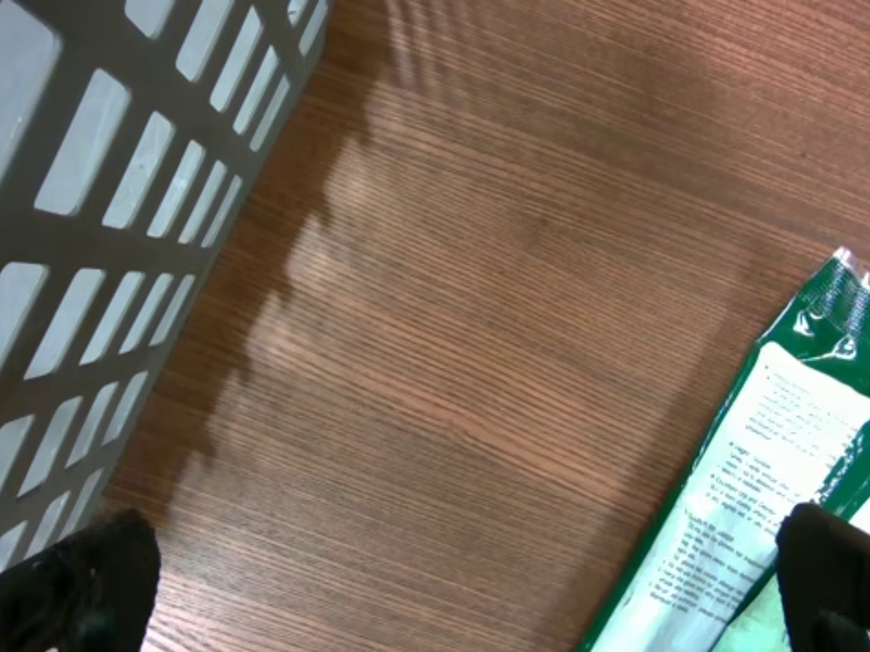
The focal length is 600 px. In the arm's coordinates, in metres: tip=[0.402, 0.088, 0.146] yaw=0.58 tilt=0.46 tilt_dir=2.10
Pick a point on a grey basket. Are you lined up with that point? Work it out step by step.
Grey basket: at (83, 116)
Spot straight below the gripper: (456, 412)
Error right in the picture ≈ -0.067 m
Error up in the picture ≈ 0.070 m
Picture right, in the arm's axes = (cos(yaw), sin(yaw)) = (cos(0.58), sin(0.58)) = (0.836, 0.548)
Picture up, in the arm's axes = (-sin(yaw), cos(yaw)) = (-0.548, 0.836)
Move = error right · picture right + error up · picture up = -0.067 · (0.836, 0.548) + 0.070 · (-0.548, 0.836) = (-0.094, 0.022) m
Target = tip + move = (0.402, 0.088) + (-0.094, 0.022) = (0.308, 0.110) m
Distance to move = √((-0.094)² + 0.022²) = 0.097 m
Lined up (within 0.02 m)? 0.097 ≥ 0.02, so no
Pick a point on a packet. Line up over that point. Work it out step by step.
Packet: at (867, 423)
Spot straight below the gripper: (456, 412)
Error right in the picture ≈ 0.169 m
Error up in the picture ≈ -0.001 m
Picture right, in the arm's axes = (cos(yaw), sin(yaw)) = (cos(0.58), sin(0.58)) = (0.836, 0.548)
Picture up, in the arm's axes = (-sin(yaw), cos(yaw)) = (-0.548, 0.836)
Move = error right · picture right + error up · picture up = 0.169 · (0.836, 0.548) + (-0.001) · (-0.548, 0.836) = (0.142, 0.092) m
Target = tip + move = (0.402, 0.088) + (0.142, 0.092) = (0.544, 0.180) m
Distance to move = √(0.142² + 0.092²) = 0.169 m
Lined up before the move (within 0.02 m)? 0.169 ≥ 0.02, so no
